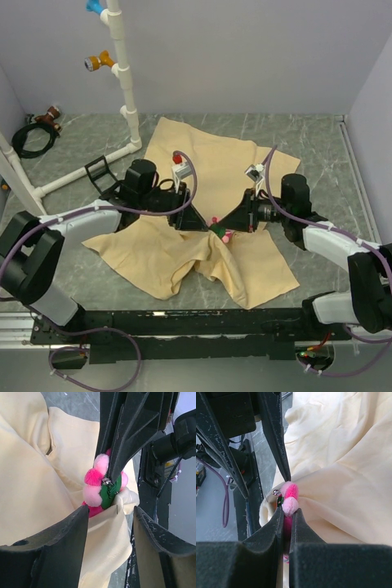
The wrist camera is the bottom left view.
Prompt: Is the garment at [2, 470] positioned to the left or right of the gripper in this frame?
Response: For the garment at [2, 470], it's left.

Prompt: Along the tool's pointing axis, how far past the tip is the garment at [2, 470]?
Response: Roughly 0.080 metres.

